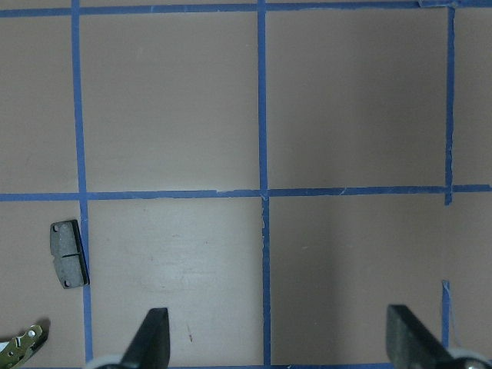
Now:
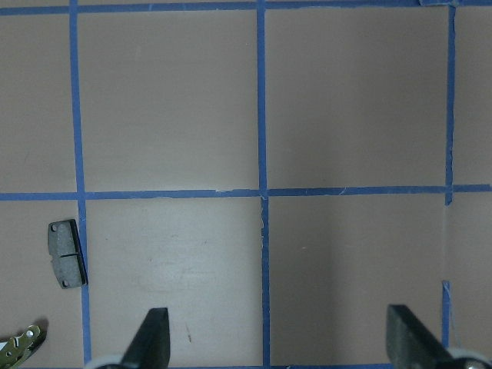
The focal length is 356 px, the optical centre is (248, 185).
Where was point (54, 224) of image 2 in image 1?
[56, 225]
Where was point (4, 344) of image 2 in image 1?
[7, 343]
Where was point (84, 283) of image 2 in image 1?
[85, 283]
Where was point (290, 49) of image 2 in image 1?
[291, 50]
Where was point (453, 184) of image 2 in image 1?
[453, 184]
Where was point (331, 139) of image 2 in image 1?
[331, 140]
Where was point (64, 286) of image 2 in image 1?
[66, 286]
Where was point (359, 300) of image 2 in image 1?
[359, 300]
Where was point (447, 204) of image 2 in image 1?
[446, 204]
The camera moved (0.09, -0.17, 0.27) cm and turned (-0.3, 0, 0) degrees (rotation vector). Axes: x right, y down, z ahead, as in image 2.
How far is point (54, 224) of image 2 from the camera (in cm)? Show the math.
In image 1: (56, 225)
Lens distortion: small
Without the rotation = (56, 225) rotated by (0.3, 0, 0) degrees = (56, 223)
Shift in x = 56 - 54 = 2 px, too small to triangulate
Depth ≈ 46.7 cm
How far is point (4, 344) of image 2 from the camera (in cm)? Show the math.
In image 1: (7, 343)
Lens distortion: small
Without the rotation = (7, 343) rotated by (0.3, 0, 0) degrees = (8, 341)
Shift in x = 8 - 4 = 4 px, too small to triangulate
Depth ≈ 46.5 cm
